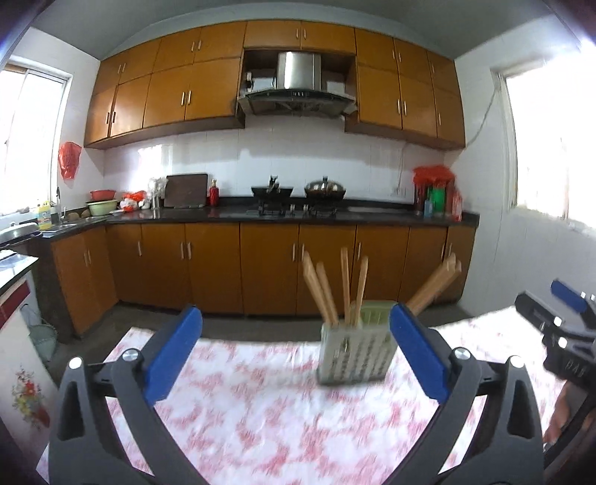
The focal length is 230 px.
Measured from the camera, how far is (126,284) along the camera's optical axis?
135.6 cm

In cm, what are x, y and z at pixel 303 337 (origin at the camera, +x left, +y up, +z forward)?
(-4.3, -58.0, 133.5)

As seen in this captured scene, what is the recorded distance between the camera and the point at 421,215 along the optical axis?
1.619 metres

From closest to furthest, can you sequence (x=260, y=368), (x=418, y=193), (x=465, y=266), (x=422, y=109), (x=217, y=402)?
1. (x=217, y=402)
2. (x=260, y=368)
3. (x=422, y=109)
4. (x=465, y=266)
5. (x=418, y=193)

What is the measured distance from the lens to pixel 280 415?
265 millimetres

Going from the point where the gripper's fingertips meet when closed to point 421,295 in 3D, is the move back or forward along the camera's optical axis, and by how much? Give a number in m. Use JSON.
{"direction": "forward", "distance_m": 0.134}

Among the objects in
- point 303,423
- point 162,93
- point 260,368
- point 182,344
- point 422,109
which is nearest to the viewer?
point 182,344

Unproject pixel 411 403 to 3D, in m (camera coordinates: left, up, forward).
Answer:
(-0.186, -0.258, 0.268)

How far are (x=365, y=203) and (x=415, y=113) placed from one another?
875 millimetres

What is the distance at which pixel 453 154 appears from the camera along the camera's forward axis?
5.426ft

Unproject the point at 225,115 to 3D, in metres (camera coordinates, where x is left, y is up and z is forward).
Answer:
(0.473, 0.859, 1.314)

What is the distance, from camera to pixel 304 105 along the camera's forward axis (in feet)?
4.695

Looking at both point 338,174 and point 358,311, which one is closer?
point 358,311

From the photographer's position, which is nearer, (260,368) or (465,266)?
(260,368)

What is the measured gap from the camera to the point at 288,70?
129.8 centimetres

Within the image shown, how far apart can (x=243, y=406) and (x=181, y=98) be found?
1.770 m

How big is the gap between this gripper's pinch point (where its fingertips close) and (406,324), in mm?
64

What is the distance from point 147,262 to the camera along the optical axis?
1328mm

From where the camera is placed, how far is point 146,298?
139.3 centimetres

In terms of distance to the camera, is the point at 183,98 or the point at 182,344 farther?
the point at 183,98

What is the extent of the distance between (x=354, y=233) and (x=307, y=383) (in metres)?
1.135

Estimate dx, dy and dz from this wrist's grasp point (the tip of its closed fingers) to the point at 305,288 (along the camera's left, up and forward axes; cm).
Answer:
(-5.9, -25.5, 131.4)

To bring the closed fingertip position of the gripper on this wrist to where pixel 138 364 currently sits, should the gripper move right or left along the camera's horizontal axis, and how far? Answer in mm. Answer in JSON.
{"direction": "left", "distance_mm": 56}

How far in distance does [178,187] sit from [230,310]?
1.067 m

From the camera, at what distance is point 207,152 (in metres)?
1.684

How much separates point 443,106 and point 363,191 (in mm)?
1083

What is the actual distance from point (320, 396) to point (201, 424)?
0.619 feet
